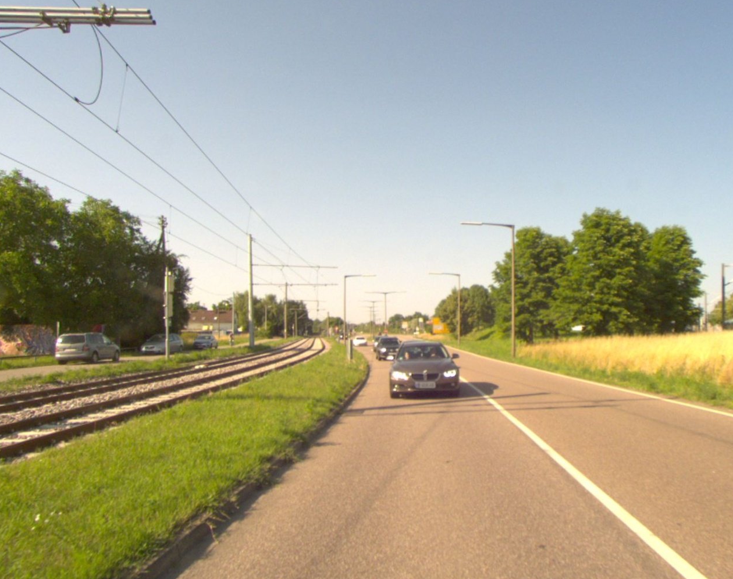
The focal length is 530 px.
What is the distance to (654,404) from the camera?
1062cm

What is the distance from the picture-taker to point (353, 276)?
64.5 meters

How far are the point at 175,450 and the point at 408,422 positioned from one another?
16.0 feet

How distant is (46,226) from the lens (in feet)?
134

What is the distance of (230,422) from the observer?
8.48 meters

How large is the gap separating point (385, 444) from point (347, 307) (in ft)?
183

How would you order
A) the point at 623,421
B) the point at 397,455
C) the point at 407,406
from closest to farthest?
1. the point at 397,455
2. the point at 623,421
3. the point at 407,406

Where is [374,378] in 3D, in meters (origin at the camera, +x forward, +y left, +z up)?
(21.53, -0.45, -3.70)

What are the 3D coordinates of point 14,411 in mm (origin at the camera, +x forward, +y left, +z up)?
(11877, 7383, -2641)

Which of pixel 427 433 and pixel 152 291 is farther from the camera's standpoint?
pixel 152 291

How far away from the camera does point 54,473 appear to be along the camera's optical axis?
18.8 feet

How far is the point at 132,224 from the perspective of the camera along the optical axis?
154ft

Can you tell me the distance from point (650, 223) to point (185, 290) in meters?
44.0

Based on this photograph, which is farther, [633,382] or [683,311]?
[683,311]

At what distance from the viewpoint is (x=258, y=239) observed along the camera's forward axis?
48.5 meters

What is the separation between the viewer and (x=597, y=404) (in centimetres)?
1085

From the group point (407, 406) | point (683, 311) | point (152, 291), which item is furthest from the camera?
point (152, 291)

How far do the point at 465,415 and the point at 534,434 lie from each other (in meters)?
2.65

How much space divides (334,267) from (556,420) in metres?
40.1

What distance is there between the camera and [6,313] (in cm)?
4426

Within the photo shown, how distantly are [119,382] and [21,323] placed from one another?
31.5m

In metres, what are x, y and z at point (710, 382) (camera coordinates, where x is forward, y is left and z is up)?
(11.21, -7.90, -2.10)

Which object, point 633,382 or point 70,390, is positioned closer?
point 633,382
